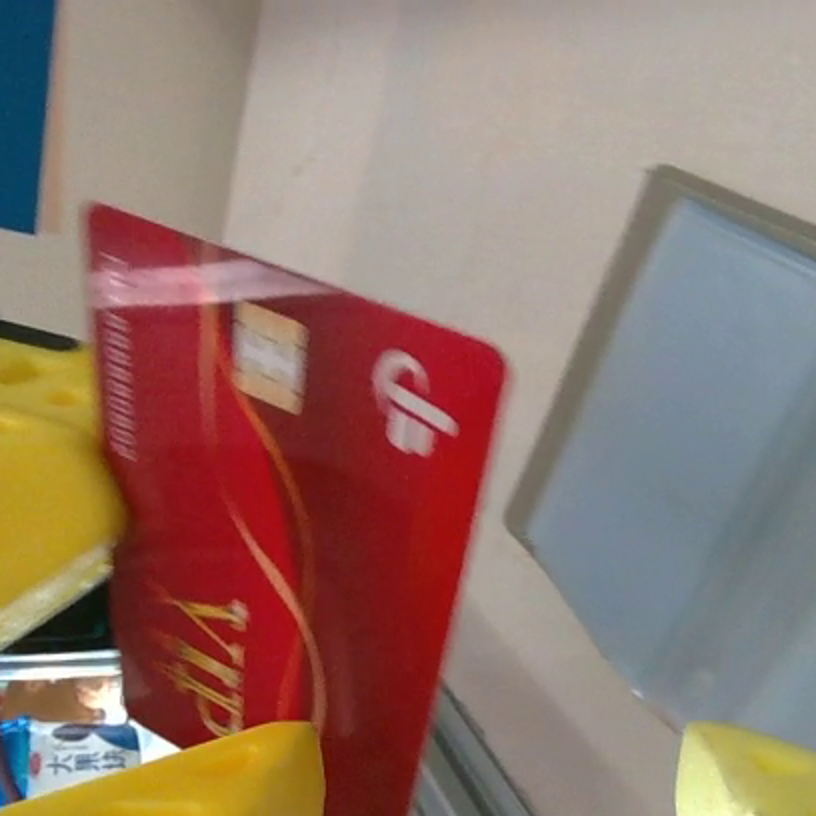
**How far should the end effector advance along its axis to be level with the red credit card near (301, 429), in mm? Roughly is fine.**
11 millimetres

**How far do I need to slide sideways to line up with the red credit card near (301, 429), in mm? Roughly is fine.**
22 millimetres left

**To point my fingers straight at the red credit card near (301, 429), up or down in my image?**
up

